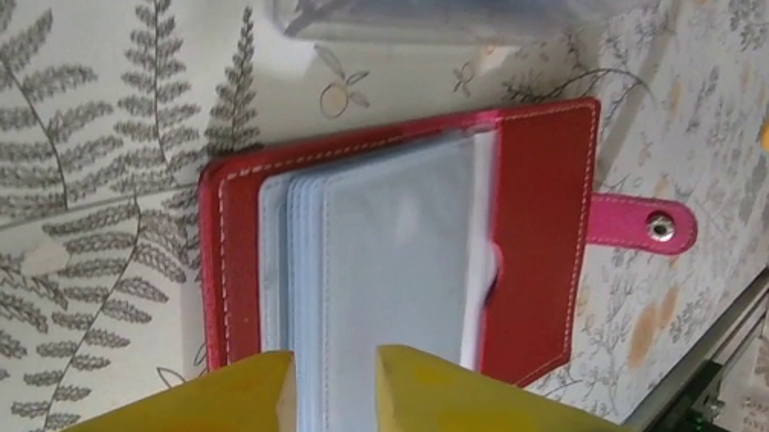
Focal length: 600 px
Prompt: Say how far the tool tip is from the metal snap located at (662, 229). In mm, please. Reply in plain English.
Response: From the end effector fingertips to the metal snap located at (662, 229) it is 181 millimeters.

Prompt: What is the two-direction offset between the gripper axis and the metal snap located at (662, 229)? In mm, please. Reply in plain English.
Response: To line the gripper up with the metal snap located at (662, 229) in its own frame, it should move 126 millimeters right and 50 millimeters down.

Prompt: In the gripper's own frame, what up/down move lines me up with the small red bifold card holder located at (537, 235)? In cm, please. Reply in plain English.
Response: The gripper's vertical error to the small red bifold card holder located at (537, 235), expressed in its own frame, is 3.9 centimeters down.

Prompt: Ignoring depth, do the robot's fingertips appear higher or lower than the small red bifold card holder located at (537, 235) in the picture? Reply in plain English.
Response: In the picture, the robot's fingertips appear lower than the small red bifold card holder located at (537, 235).

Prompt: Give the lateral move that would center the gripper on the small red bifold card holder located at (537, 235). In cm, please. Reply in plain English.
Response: The left/right displacement of the small red bifold card holder located at (537, 235) relative to the tool tip is 7.0 centimeters right.

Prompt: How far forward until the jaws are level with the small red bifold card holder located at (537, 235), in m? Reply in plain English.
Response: Ignoring sideways offset, the small red bifold card holder located at (537, 235) is ahead of the fingertips along the gripper's pointing direction by 0.100 meters.

